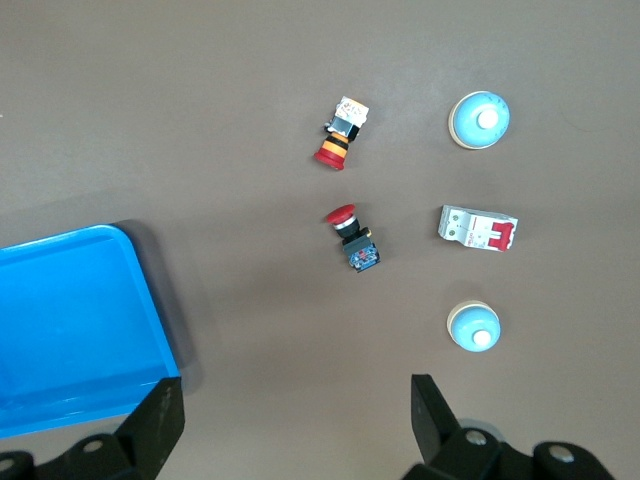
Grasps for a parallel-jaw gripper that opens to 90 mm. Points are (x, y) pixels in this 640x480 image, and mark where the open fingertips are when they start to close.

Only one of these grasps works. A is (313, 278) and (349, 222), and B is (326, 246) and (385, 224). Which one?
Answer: B

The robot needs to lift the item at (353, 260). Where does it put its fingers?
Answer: [[334, 245], [377, 224]]

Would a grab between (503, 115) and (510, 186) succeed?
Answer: No

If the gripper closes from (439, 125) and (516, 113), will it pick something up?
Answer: Yes

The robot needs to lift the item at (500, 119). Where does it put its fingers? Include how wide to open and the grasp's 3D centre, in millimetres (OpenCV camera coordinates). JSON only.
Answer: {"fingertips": [[473, 82], [481, 156]], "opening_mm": 83, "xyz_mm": [177, -138, 440]}

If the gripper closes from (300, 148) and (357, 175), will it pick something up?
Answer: Yes

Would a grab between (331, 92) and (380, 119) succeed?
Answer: Yes

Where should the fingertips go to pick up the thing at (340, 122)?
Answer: [[317, 122], [362, 143]]

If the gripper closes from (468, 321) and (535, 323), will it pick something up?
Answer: No

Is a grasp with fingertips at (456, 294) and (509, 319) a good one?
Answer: No

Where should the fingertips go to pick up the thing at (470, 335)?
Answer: [[445, 340], [499, 306]]

